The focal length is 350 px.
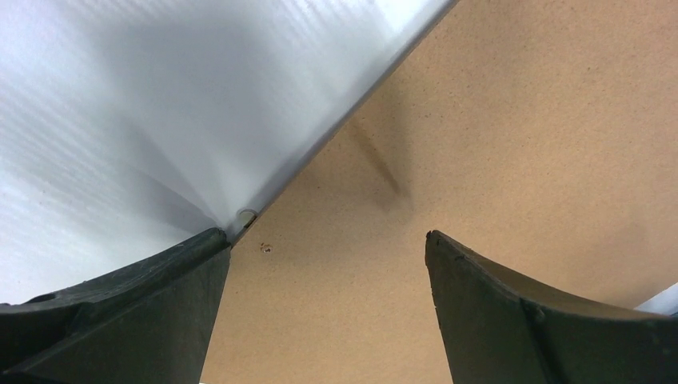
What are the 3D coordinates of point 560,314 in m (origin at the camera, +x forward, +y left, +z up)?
(0.061, -0.040, -0.021)

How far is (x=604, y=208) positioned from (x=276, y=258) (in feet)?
0.619

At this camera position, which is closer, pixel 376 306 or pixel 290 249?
pixel 290 249

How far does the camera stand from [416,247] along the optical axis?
0.180 metres

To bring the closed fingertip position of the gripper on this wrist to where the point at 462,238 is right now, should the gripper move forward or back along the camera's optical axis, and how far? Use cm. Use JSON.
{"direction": "forward", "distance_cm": 3.6}

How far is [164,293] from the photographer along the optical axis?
0.309ft

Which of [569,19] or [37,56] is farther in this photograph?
[569,19]

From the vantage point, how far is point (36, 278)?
144 millimetres

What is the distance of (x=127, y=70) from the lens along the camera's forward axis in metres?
0.106

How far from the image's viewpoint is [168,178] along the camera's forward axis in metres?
0.131

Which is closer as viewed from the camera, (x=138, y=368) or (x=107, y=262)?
(x=138, y=368)

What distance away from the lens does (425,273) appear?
0.195 meters

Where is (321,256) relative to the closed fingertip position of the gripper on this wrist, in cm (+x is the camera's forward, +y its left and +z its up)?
(1.9, 0.2, -1.2)

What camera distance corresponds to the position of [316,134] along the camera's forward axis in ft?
0.437

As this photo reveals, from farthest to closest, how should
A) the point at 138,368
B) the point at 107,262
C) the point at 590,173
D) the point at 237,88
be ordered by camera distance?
the point at 590,173 > the point at 107,262 > the point at 237,88 > the point at 138,368

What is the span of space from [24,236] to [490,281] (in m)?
0.165

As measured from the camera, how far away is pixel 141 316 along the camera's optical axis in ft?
0.275

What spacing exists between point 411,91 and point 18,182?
5.66 inches

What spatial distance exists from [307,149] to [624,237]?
0.730ft

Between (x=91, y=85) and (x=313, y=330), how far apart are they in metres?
0.157

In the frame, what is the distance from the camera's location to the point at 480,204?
0.173m

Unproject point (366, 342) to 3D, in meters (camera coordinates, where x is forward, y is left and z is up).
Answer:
(0.219, -0.019, -0.093)

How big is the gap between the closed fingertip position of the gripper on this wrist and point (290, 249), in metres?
0.022

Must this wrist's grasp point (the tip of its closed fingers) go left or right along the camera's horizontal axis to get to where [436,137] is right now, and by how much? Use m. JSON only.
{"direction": "right", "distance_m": 0.046}

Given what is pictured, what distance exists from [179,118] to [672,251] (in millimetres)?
338

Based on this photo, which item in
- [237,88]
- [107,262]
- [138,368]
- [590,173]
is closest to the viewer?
[138,368]

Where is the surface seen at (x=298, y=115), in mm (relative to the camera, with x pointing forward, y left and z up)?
(127, 14, 30)
